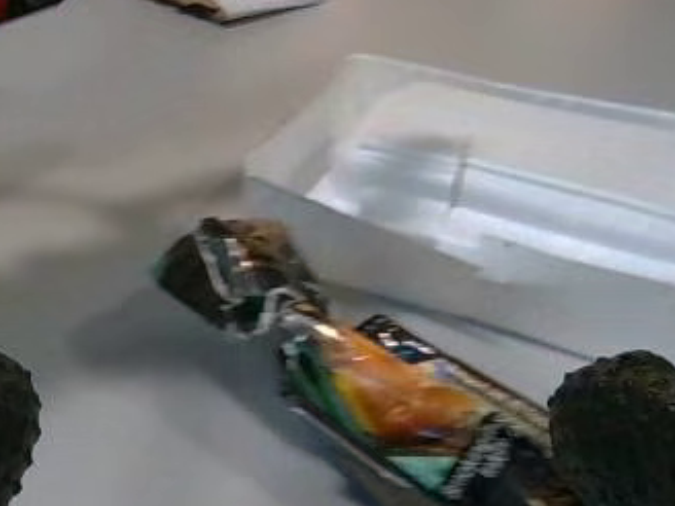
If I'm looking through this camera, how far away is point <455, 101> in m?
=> Around 0.300 m
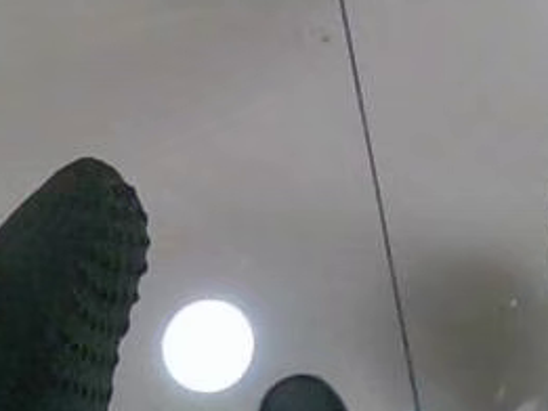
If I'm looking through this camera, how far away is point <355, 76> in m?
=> Around 0.664 m
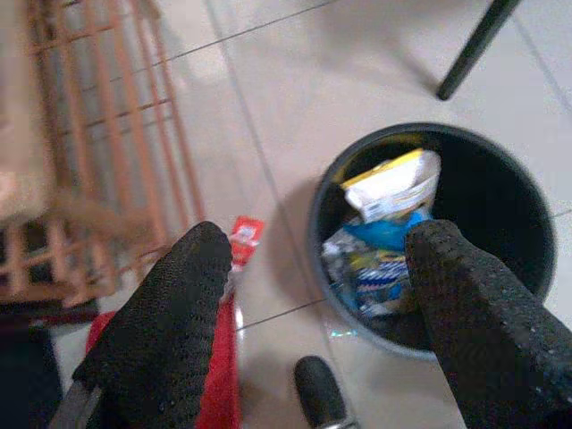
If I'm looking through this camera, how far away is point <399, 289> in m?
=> Around 0.455 m
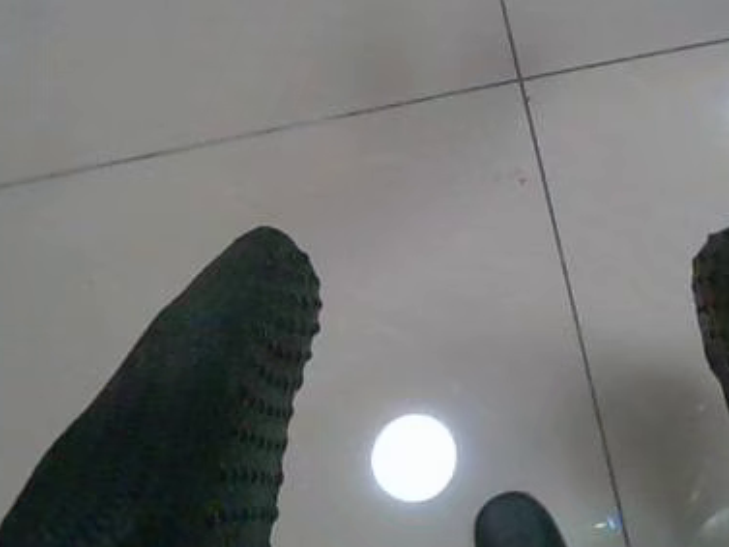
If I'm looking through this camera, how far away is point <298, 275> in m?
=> Around 0.095 m
